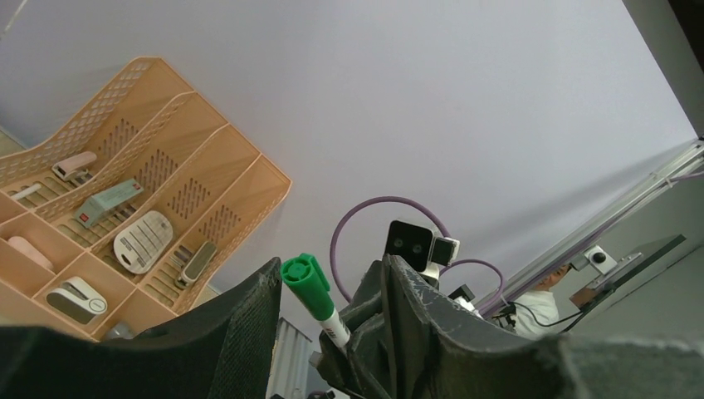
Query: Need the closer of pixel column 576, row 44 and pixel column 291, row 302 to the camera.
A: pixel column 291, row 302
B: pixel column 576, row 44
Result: B
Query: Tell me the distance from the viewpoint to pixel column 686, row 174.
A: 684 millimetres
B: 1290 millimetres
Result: A
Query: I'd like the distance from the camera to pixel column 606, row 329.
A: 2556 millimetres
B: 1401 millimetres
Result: A
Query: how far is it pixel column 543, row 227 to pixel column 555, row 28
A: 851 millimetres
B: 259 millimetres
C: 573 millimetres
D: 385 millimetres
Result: D
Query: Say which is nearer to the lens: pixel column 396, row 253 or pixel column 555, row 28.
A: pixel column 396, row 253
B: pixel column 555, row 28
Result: A
